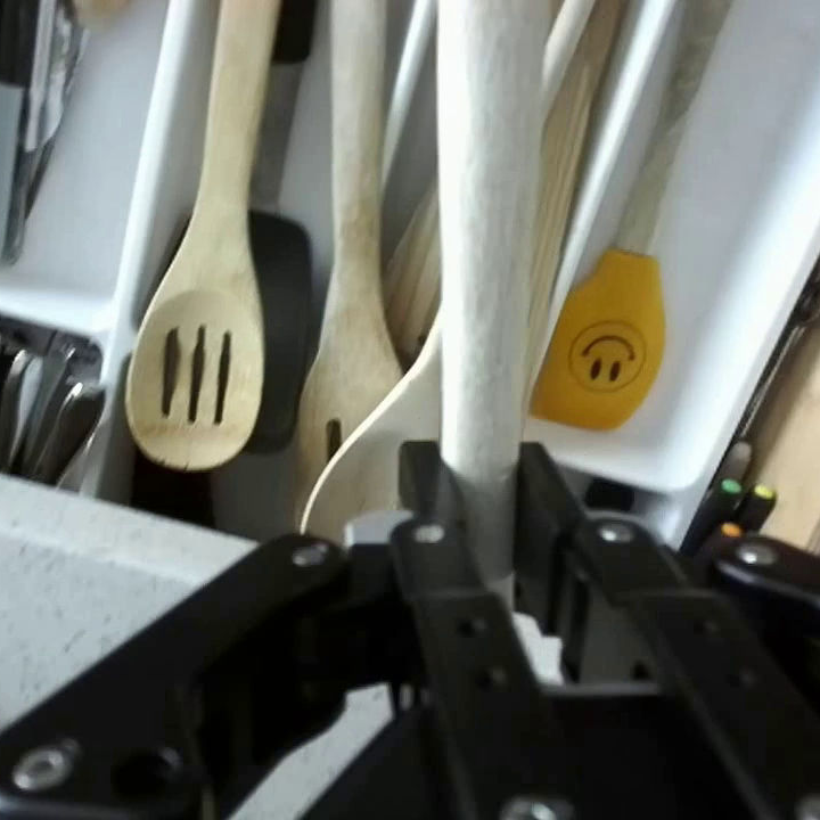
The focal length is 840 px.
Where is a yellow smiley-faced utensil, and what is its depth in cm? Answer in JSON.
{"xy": [605, 343], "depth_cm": 40.2}
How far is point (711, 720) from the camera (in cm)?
8.2
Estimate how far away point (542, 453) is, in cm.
15.9
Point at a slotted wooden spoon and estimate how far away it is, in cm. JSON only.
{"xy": [197, 363], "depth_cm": 36.2}
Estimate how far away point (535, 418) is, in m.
0.422
